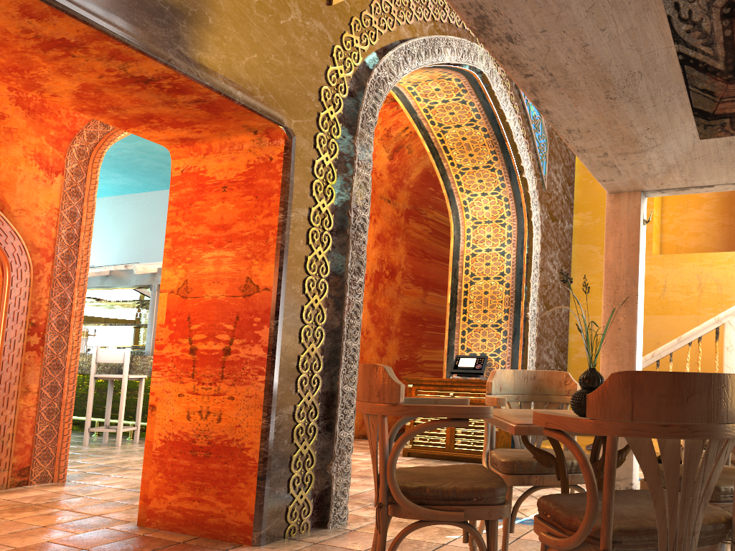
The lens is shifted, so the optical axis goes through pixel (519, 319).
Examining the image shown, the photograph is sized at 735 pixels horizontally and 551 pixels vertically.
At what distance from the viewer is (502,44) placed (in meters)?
2.46

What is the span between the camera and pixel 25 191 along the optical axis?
5480mm

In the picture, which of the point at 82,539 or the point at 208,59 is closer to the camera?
the point at 208,59

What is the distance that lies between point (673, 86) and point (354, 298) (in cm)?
271

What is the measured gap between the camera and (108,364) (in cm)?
940

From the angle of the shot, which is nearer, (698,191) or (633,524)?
(633,524)

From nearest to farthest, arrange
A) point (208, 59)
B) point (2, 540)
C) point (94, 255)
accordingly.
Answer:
point (208, 59), point (2, 540), point (94, 255)

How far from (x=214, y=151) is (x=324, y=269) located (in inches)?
44.7

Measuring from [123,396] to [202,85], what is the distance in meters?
6.38

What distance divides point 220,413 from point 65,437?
2.82 m

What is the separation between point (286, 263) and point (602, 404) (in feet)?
9.28

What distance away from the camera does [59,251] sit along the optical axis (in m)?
5.74

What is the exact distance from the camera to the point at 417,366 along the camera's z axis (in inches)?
460

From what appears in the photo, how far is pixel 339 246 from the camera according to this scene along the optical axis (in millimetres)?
4572

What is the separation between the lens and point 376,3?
496 centimetres

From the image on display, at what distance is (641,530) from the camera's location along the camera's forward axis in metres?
2.00

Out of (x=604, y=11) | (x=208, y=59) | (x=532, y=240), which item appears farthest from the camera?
(x=532, y=240)

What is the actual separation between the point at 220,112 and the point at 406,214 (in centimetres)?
748

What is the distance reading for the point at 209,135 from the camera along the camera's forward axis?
4228 millimetres

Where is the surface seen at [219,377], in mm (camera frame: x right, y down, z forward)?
(-1983, 390, 4125)

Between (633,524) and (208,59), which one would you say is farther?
(208,59)

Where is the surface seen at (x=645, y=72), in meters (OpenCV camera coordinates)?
(0.57, -1.12, 2.76)

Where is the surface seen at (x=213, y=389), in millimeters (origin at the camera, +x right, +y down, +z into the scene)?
(-2031, 473, 4137)
